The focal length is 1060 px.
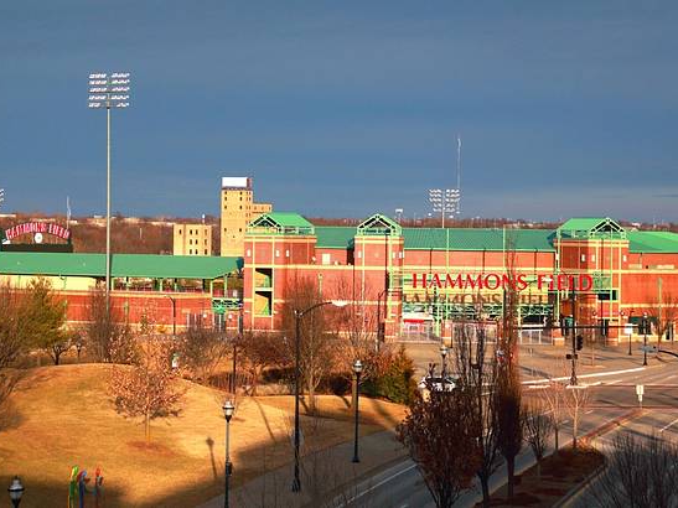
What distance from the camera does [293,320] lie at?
74643 mm

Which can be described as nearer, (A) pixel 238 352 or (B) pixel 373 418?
(B) pixel 373 418

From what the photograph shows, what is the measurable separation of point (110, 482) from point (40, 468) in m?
2.71

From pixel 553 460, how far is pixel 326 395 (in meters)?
22.0

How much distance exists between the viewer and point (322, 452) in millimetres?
42745

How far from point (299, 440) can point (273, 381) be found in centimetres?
3137

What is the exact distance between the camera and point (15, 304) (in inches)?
2464

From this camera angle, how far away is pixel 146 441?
45.4 m

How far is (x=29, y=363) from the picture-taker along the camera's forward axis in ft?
240

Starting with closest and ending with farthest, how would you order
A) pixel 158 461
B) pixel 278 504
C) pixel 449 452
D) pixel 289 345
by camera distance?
pixel 449 452
pixel 278 504
pixel 158 461
pixel 289 345

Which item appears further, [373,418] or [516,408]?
[373,418]

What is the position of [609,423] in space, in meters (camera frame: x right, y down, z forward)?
(14.57, 9.13, 57.54)

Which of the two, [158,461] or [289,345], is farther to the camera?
[289,345]

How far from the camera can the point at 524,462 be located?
156ft

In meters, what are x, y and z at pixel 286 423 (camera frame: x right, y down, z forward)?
(-2.60, 8.44, 52.93)

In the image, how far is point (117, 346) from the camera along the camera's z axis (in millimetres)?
64530

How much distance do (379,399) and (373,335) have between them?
15.3 metres

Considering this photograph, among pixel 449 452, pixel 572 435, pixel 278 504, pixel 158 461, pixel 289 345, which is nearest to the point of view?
pixel 449 452

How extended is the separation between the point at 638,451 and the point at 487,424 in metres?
5.12

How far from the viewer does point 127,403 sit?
156 feet

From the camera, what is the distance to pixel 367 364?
63507 mm

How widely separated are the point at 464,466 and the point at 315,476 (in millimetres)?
7544

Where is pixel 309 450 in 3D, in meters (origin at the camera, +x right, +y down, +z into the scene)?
(-1.27, 8.41, 45.45)
